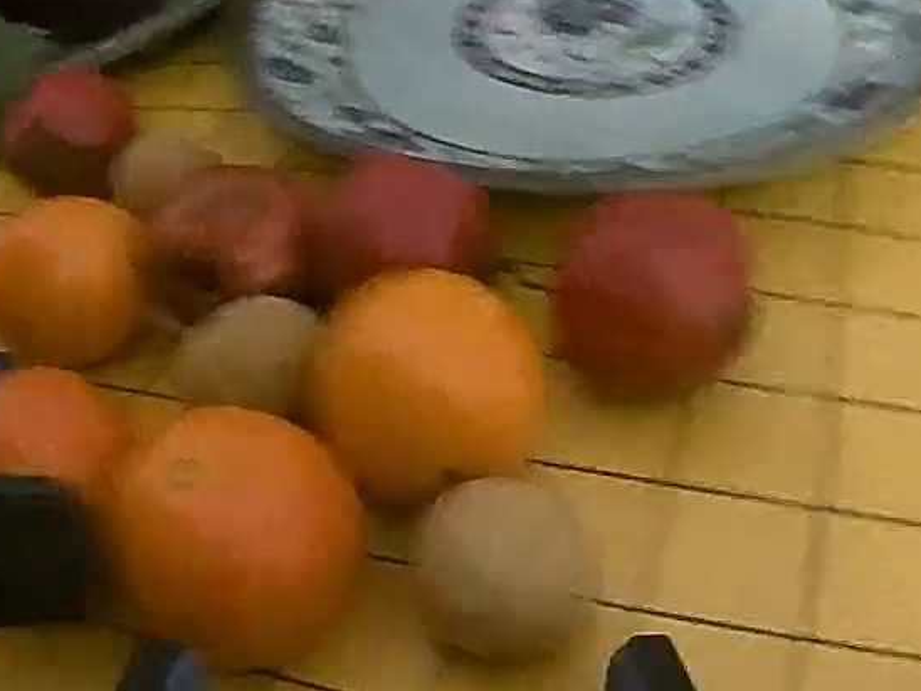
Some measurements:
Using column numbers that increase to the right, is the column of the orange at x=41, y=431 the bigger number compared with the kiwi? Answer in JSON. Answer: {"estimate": "no"}
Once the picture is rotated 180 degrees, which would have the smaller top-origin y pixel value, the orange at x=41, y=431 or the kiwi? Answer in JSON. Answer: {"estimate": "the kiwi"}
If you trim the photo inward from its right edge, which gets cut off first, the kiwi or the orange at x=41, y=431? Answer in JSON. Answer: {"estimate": "the kiwi"}
